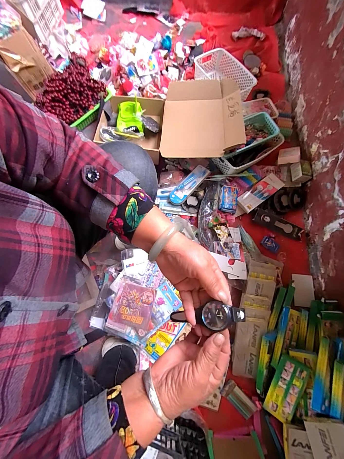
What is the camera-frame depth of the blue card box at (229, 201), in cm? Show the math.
Edge pixels: (228, 185), (228, 213)
True size across the view ≈ 11.1 cm
Size in the image = 213 - 185 = 28 px
Focal length ≈ 190 px
Distance = focal length * true size / size in the image = 190 * 11.1 / 28 = 75.3 cm
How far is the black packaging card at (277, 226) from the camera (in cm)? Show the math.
Edge pixels: (254, 214), (302, 234)
True size across the view ≈ 20.8 cm
Size in the image = sqrt((302 - 254)^2 + (234 - 214)^2) = 52 px
Distance = focal length * true size / size in the image = 190 * 20.8 / 52 = 76.0 cm
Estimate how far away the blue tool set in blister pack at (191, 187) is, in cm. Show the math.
Edge pixels: (204, 167), (171, 203)
True size across the view ≈ 20.4 cm
Size in the image = sqrt((204 - 171)^2 + (203 - 167)^2) = 49 px
Distance = focal length * true size / size in the image = 190 * 20.4 / 49 = 79.1 cm
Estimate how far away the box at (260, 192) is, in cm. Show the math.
Edge pixels: (236, 213), (280, 179)
True size across the view ≈ 22.9 cm
Size in the image = sqrt((280 - 236)^2 + (213 - 179)^2) = 56 px
Distance = focal length * true size / size in the image = 190 * 22.9 / 56 = 77.7 cm
